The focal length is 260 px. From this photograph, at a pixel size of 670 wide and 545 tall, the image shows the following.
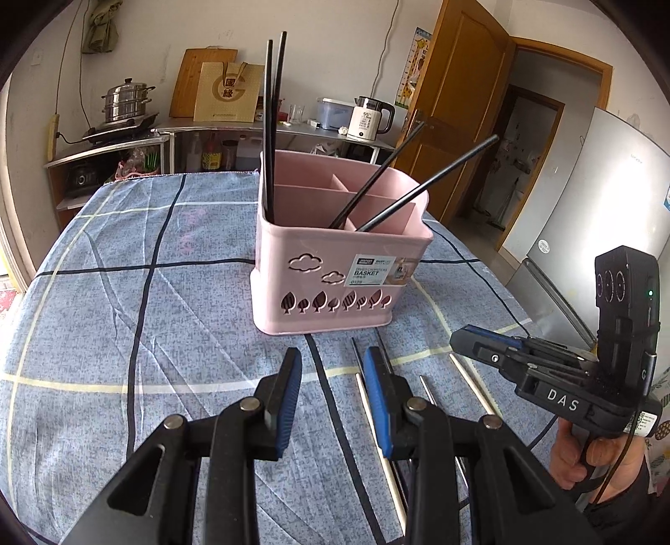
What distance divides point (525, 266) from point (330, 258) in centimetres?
103.8

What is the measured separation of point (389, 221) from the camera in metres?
0.234

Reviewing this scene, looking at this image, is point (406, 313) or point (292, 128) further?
point (292, 128)

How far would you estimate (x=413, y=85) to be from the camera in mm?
1037

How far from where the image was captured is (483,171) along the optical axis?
260.2 cm

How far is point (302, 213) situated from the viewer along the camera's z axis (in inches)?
8.10

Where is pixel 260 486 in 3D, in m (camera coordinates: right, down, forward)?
(-0.047, 0.132, 0.130)

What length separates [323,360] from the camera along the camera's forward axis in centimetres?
22.0

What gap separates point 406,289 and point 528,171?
160.38 inches

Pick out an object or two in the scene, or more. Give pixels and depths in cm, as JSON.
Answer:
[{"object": "bench", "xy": [124, 293], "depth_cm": 20.7}, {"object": "pink basket", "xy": [335, 268], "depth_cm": 20.0}]

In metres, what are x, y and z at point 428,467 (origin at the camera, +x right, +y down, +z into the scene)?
(0.025, 0.046, 0.051)

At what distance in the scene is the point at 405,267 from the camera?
8.77 inches

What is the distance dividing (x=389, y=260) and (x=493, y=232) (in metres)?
3.671

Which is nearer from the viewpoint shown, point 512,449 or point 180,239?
point 512,449

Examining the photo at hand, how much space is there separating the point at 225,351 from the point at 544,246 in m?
1.100

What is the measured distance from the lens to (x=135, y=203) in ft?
1.095

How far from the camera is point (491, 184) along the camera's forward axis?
2.843m

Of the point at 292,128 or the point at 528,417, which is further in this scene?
the point at 292,128
